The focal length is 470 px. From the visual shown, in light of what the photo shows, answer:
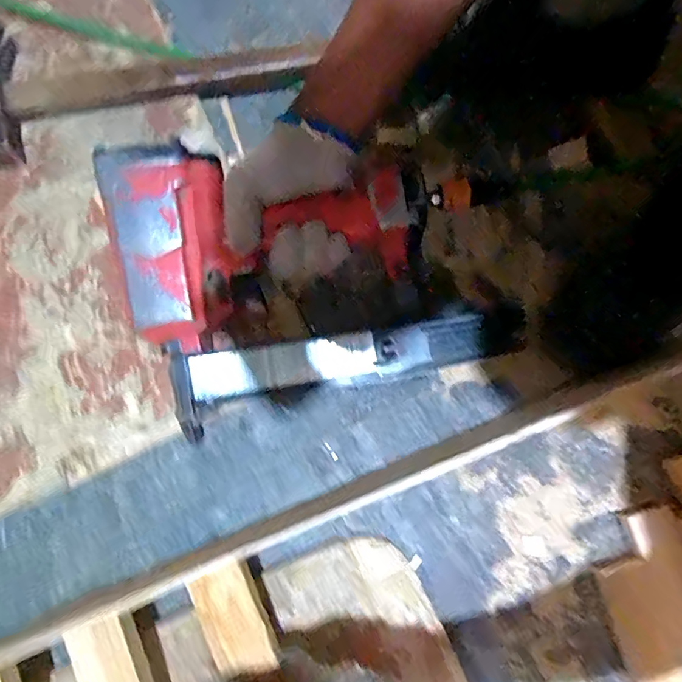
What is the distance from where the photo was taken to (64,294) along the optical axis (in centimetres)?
42.7

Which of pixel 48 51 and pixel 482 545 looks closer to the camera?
pixel 482 545

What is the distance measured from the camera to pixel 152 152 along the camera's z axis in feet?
1.156

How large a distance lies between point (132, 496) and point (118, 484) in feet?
0.053

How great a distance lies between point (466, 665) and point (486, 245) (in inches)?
14.26

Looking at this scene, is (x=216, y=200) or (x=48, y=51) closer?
(x=216, y=200)

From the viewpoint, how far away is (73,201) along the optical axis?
45.8 cm

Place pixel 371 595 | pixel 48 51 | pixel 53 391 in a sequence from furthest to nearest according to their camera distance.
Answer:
pixel 48 51, pixel 53 391, pixel 371 595

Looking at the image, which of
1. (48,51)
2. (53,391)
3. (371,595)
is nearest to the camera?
(371,595)

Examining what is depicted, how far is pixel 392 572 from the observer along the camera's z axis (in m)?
0.380

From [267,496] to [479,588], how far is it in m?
0.192

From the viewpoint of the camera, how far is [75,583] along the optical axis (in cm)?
38.2

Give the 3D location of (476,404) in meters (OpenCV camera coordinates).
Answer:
(0.122, 0.057, 0.425)

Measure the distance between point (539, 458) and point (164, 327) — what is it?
337 mm

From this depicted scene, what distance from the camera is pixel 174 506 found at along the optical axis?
0.400 m

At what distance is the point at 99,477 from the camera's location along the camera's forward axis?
1.313 feet

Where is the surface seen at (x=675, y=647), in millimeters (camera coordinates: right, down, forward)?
(264, 242, 371)

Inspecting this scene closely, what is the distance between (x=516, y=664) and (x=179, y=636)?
267 mm

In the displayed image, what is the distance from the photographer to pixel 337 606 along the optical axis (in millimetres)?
367

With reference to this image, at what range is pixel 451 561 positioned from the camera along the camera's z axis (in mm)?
393

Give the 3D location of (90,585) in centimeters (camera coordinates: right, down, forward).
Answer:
(-20.3, 19.7, 38.1)

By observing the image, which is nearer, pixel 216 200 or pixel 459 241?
pixel 216 200

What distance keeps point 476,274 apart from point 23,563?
0.472 m
